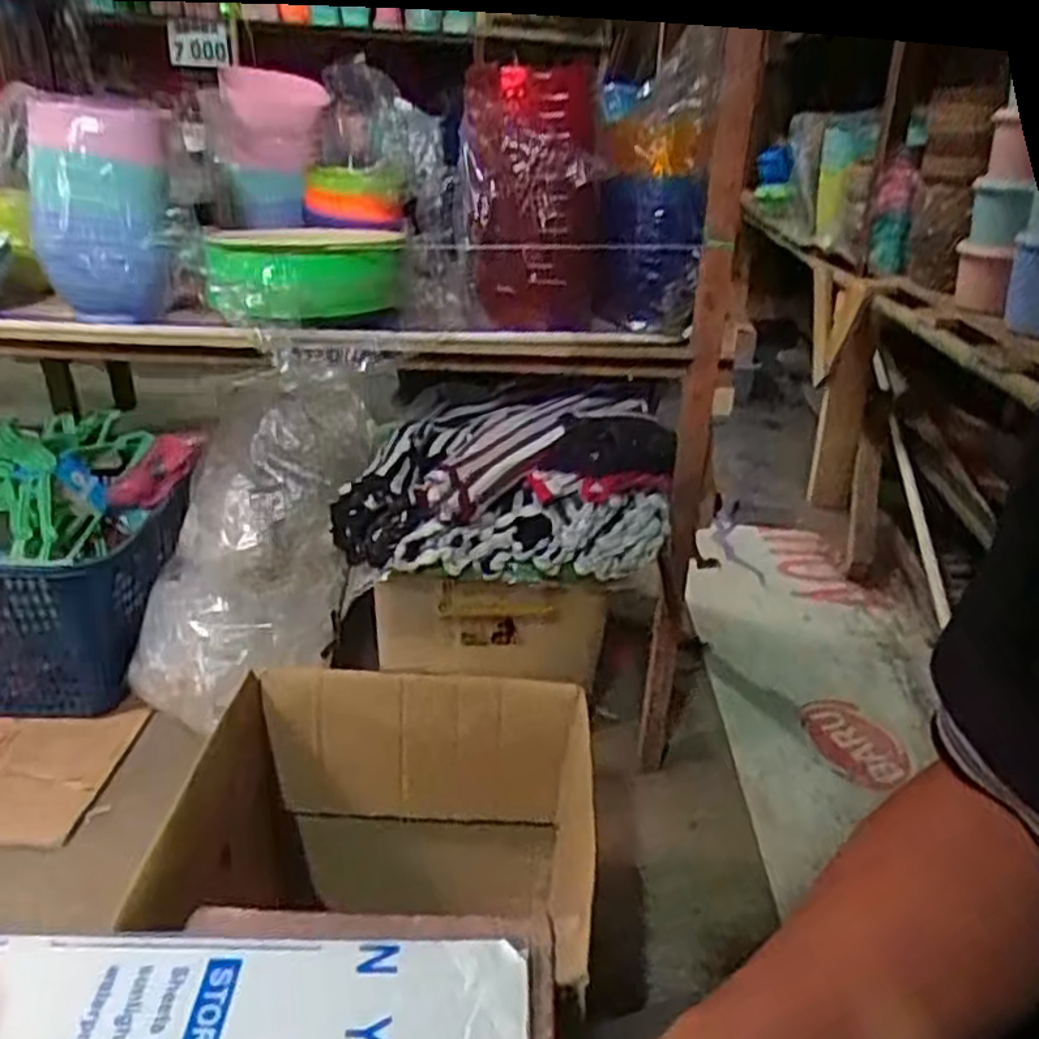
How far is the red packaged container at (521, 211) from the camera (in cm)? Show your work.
Opposite edges: (525, 63), (530, 331)
Real size ≈ 32.6 cm
Size in pixels = √((530 - 525)² + (331 - 63)²) = 268 px
Focal length ≈ 880 px
Distance = focal length · real size / size in pixels = 880 · 32.6 / 268 = 107.0 cm
